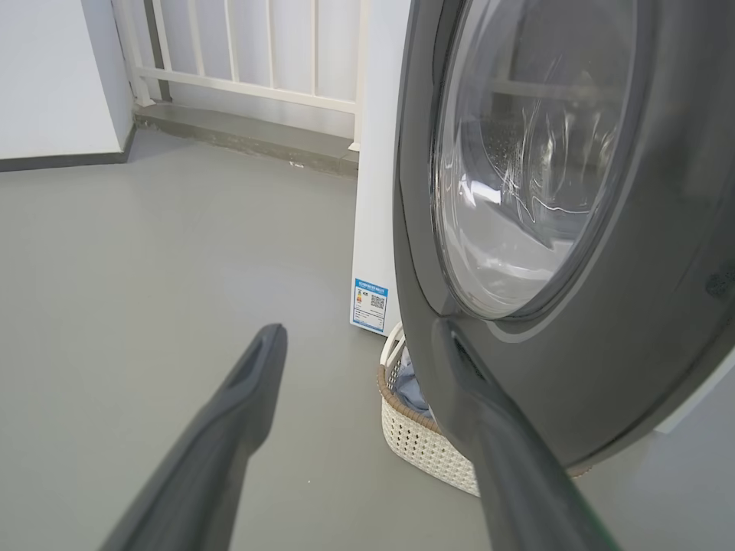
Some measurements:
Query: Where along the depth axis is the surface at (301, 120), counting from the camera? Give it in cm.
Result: Approximately 151.5 centimetres.
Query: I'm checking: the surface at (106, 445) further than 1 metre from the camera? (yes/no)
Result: No.
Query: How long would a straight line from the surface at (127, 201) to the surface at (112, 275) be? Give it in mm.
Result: Around 398 millimetres.
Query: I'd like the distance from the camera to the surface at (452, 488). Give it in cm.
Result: 52.0 centimetres, roughly.
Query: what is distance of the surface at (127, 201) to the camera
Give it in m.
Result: 1.133 metres.
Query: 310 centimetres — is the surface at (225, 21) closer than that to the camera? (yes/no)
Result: Yes.
